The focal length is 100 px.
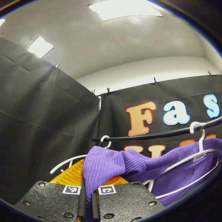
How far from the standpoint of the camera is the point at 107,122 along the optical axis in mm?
1071

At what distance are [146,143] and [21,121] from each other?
93.3 centimetres

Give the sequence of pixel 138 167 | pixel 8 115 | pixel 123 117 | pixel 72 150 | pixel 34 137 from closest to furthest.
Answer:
pixel 138 167
pixel 8 115
pixel 34 137
pixel 72 150
pixel 123 117

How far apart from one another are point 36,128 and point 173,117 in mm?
1034

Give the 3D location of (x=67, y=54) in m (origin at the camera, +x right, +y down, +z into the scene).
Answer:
(-0.879, -1.460, 1.727)

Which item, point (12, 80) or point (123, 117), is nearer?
point (12, 80)

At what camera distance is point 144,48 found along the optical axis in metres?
1.671

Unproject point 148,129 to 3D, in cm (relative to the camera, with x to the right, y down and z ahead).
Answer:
(32.7, 17.6, 78.3)

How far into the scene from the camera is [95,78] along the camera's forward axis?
2.417m

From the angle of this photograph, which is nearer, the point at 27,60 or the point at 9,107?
the point at 9,107

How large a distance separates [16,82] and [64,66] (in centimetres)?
204.4

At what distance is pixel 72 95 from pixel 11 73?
0.636 m

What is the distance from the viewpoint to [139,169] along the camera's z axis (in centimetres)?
11.3

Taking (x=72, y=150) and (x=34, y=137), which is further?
(x=72, y=150)

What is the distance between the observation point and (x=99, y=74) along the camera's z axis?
240.6cm

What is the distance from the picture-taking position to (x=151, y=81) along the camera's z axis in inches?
40.77

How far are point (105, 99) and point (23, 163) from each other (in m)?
1.159

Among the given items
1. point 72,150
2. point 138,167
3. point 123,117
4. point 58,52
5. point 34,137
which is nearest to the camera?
point 138,167

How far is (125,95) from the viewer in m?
1.109

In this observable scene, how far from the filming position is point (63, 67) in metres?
2.108

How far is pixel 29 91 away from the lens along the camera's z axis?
511 millimetres

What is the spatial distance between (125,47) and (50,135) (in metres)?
2.192

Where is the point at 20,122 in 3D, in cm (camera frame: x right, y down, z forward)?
(-54.7, 8.4, 41.2)
